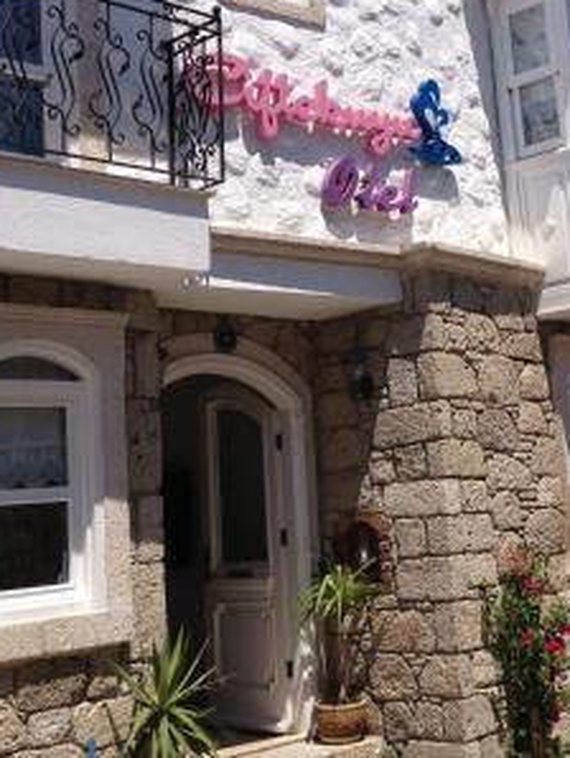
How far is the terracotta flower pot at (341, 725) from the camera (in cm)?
765.6
